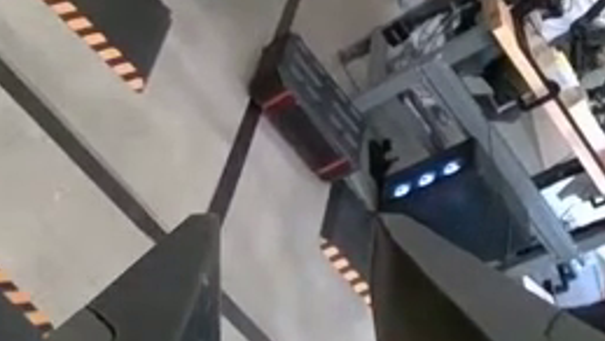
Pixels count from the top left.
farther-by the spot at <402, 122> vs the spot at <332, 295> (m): 1.05
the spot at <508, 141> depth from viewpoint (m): 3.79
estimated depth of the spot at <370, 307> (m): 3.20
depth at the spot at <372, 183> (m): 3.74
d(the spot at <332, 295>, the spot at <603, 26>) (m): 1.92
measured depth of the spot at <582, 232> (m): 3.85
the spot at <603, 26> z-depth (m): 3.71
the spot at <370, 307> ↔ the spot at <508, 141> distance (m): 1.17
